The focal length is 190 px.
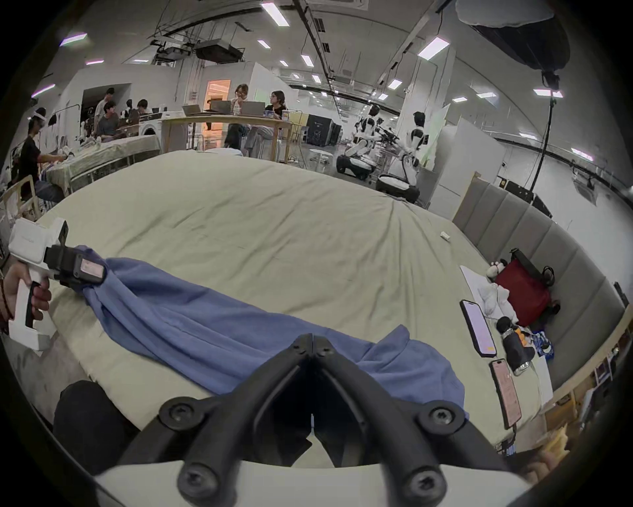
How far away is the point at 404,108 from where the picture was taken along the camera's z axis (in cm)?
406.9

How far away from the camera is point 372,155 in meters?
3.56

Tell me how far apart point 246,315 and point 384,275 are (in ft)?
0.96

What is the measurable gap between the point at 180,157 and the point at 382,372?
1.31 metres

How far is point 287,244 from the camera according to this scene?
39.5cm

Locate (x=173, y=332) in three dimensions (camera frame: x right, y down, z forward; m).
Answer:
(-0.174, 0.096, 0.172)

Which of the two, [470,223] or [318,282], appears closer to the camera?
[318,282]

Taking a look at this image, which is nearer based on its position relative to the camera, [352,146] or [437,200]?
[437,200]

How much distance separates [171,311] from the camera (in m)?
0.19

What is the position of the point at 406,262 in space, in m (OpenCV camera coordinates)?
(0.237, 0.022, 0.455)

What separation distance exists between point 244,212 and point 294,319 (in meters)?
0.33

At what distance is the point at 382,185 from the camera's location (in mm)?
2689

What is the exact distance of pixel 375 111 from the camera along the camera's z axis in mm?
2804

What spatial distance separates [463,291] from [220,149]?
1.76m

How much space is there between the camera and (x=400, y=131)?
444.3 centimetres

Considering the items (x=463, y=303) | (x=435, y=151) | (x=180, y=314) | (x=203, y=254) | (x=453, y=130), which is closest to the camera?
(x=180, y=314)

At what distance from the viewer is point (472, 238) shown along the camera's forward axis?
2.558ft

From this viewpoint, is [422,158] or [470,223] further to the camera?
[422,158]

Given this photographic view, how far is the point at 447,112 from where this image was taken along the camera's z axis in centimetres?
218.0

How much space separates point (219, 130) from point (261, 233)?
820.1 cm

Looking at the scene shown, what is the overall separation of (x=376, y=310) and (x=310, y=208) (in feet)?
1.24

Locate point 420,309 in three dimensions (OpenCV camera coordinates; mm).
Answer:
(208, 111, 329)

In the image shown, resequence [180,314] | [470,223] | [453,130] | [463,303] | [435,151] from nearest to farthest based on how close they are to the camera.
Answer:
[180,314], [463,303], [470,223], [453,130], [435,151]
